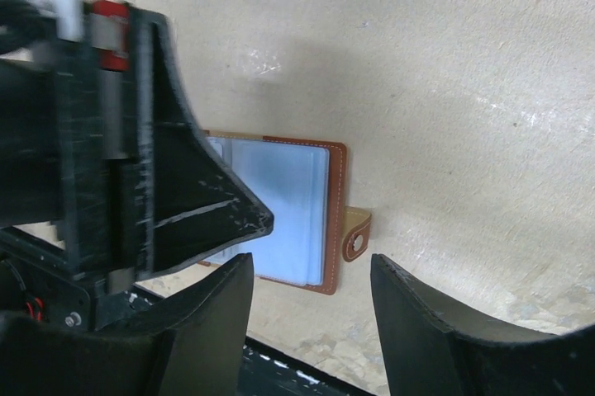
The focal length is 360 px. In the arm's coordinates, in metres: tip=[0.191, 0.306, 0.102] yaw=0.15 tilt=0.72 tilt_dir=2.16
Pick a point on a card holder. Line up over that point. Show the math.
Card holder: at (292, 169)
Going straight down, the gripper lands at: (358, 223)
Gap right in the picture ≈ -0.042 m
Gap up in the picture ≈ 0.033 m
Picture right, in the arm's axes = (cos(yaw), sin(yaw)) = (cos(0.15), sin(0.15)) = (0.989, 0.149)
Picture up, in the arm's axes = (-sin(yaw), cos(yaw)) = (-0.149, 0.989)
Move = gap right × picture right + gap up × picture up = -0.042 × (0.989, 0.149) + 0.033 × (-0.149, 0.989) = (-0.046, 0.026) m
Target = tip + move = (0.191, 0.306) + (-0.046, 0.026) = (0.145, 0.332) m
Length of the move = √((-0.046)² + 0.026²) = 0.053 m
Lined up to begin with (within 0.02 m)? 0.053 ≥ 0.02, so no
